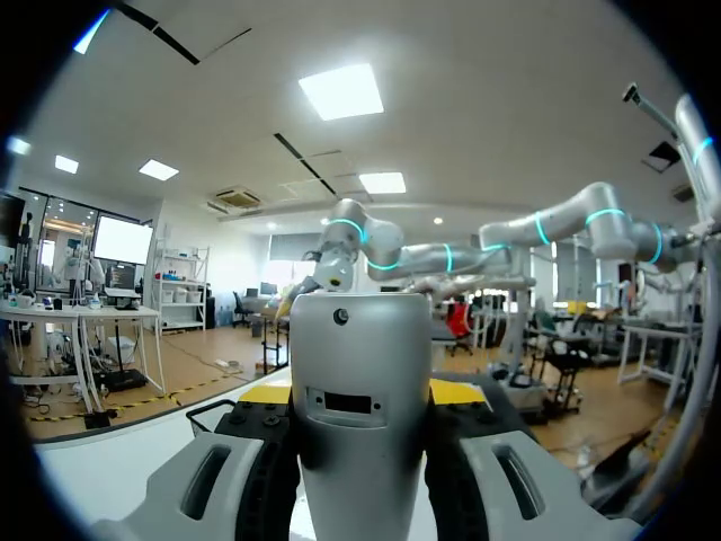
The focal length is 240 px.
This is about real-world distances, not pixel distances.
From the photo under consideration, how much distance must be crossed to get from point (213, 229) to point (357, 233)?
5.479m

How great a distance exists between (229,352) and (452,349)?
372.5 cm

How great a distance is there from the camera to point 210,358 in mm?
2572

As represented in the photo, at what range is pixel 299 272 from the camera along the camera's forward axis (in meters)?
5.611

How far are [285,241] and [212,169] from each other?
314.4 cm

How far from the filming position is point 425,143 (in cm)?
225.3

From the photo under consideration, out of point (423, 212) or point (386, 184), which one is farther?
point (423, 212)

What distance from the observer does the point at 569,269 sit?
12.332ft

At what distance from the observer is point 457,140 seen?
209.7cm

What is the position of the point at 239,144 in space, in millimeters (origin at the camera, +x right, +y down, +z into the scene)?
(-1485, -1576, 2191)

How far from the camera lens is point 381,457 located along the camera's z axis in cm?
6.7

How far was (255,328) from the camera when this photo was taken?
4.416 metres

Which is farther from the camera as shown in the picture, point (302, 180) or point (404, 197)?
point (404, 197)

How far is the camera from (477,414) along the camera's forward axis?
0.068 meters

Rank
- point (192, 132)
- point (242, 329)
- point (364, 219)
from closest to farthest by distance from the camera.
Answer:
1. point (364, 219)
2. point (192, 132)
3. point (242, 329)

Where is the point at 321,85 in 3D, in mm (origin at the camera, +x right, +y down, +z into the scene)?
(-347, -1516, 1386)

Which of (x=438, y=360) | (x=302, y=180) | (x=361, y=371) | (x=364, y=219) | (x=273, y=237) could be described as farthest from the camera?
(x=273, y=237)

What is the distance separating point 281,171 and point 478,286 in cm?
287.8

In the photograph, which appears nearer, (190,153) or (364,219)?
(364,219)

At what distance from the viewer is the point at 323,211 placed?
168.37 inches

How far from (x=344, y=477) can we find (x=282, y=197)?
4378mm

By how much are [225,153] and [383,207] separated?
2722 millimetres

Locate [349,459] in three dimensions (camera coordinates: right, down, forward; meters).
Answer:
(-0.006, 0.064, 0.067)
